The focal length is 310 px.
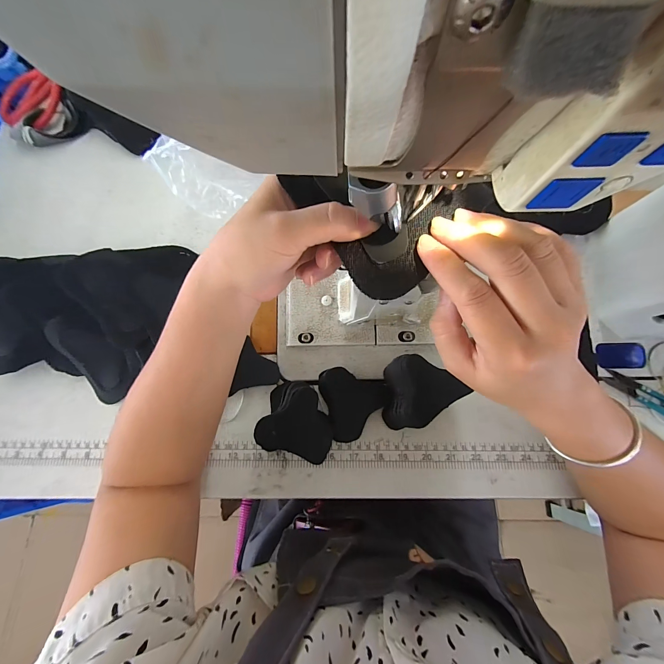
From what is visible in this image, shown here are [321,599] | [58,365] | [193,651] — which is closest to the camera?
[193,651]

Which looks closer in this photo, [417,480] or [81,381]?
[417,480]

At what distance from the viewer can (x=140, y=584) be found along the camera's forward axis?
189 mm

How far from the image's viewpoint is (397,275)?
0.571 feet

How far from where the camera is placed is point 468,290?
0.15m

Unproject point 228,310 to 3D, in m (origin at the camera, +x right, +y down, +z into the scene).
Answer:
(-0.065, -0.013, 0.195)

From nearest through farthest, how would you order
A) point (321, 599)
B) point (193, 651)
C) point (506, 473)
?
point (193, 651) → point (321, 599) → point (506, 473)

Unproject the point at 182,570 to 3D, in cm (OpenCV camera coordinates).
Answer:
(-10.5, 16.9, 21.7)

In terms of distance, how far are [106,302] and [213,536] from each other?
546 mm

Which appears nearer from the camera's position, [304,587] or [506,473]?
[304,587]

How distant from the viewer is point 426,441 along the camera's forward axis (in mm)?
322

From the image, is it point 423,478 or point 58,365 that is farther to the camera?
point 58,365

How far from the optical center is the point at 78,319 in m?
0.33

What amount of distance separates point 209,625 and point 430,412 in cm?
22.5

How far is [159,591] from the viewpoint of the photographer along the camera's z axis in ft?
0.63

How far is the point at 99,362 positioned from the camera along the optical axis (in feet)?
1.11

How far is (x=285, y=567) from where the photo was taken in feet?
0.93

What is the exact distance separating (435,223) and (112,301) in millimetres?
328

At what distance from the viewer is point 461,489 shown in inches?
12.14

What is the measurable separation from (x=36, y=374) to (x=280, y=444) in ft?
0.98

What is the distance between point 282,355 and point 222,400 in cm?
10.1

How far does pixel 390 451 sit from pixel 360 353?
0.360 ft

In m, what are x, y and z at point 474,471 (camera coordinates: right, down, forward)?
(0.149, 0.145, 0.311)
